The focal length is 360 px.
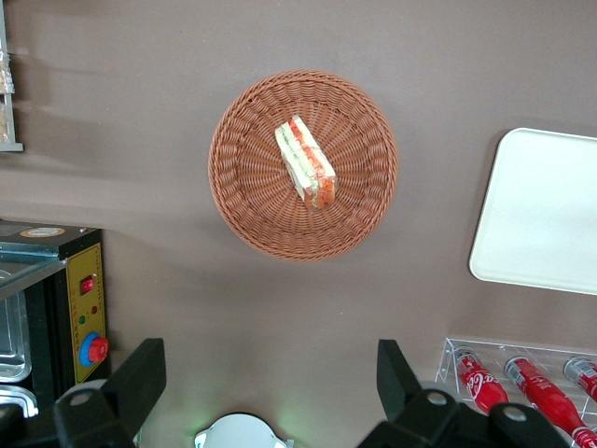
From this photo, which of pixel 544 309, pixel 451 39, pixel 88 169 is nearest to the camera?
pixel 451 39

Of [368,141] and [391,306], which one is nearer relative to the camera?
[368,141]

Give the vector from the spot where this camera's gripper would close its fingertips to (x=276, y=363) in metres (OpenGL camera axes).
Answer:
(-0.036, -0.210, -0.542)

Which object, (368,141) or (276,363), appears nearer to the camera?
(368,141)

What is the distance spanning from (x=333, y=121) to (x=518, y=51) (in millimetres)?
307

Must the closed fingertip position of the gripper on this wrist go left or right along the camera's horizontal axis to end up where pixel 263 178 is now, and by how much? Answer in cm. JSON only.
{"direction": "left", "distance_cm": 5.1}

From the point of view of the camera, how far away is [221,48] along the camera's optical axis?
1.881ft

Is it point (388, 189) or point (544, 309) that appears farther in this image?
point (544, 309)

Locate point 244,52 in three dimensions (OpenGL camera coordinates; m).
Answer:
(-0.090, 0.281, -0.574)

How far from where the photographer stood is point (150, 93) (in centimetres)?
59.3

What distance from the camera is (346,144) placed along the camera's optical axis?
0.592 m

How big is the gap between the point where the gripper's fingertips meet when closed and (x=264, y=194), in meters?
0.465

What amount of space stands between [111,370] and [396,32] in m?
0.807

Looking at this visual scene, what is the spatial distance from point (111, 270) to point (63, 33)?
15.76 inches

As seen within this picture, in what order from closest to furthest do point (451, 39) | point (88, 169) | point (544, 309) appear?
point (451, 39)
point (88, 169)
point (544, 309)

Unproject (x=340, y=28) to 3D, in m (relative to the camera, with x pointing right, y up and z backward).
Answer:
(0.061, 0.313, -0.562)

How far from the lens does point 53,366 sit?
566 millimetres

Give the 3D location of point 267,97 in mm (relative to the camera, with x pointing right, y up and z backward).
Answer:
(-52, 202, -556)

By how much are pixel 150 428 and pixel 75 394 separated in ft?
2.557

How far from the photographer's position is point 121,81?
0.589 m

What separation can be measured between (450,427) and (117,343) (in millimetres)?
749

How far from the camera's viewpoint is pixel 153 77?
587mm

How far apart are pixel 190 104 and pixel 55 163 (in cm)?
26.3

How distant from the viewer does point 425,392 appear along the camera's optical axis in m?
0.108

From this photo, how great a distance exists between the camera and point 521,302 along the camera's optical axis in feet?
2.175

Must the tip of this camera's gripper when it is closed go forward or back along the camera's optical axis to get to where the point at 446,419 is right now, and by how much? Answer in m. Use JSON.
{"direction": "back", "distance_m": 0.069}

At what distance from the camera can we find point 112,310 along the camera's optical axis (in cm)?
68.7
